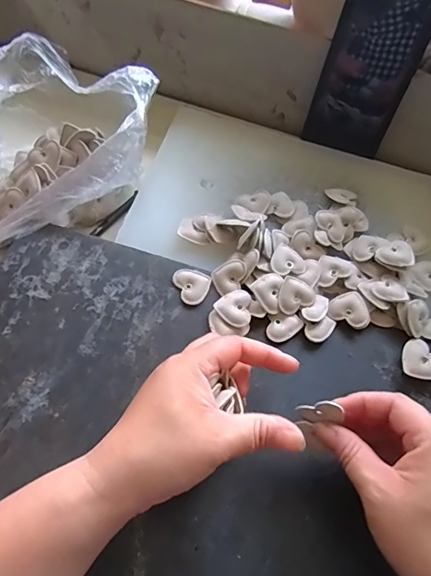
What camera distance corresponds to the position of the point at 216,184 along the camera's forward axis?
1.448 ft

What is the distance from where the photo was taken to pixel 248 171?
450mm

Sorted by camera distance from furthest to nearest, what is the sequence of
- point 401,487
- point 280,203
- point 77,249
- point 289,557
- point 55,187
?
1. point 280,203
2. point 77,249
3. point 55,187
4. point 289,557
5. point 401,487

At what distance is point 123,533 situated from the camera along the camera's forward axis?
0.283 m

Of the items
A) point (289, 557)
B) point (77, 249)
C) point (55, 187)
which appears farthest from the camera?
point (77, 249)

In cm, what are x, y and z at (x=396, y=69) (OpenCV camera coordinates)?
(17.4, -20.9, 42.6)

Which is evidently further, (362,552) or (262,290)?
(262,290)

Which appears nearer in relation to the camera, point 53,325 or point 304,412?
point 304,412

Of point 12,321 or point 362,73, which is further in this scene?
point 362,73

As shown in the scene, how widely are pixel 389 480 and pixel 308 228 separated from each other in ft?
0.749

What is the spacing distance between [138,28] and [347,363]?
40.8 cm

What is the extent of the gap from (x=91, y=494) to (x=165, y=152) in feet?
1.099

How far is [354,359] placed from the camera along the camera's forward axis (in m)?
0.362

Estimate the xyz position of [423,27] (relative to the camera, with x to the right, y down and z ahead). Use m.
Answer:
(0.186, -0.232, 0.398)

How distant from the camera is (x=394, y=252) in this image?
38.4 centimetres

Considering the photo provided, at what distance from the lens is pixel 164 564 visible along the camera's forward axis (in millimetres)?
278

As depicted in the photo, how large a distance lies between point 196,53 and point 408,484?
460 millimetres

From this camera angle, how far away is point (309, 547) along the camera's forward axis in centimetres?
28.8

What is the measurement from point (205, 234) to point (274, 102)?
20.7 centimetres

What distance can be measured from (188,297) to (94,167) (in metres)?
0.127

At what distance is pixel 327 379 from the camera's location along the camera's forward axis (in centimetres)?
35.4

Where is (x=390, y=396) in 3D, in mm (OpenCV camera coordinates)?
(113, 70, 278)

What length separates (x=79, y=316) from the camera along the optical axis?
1.171 ft
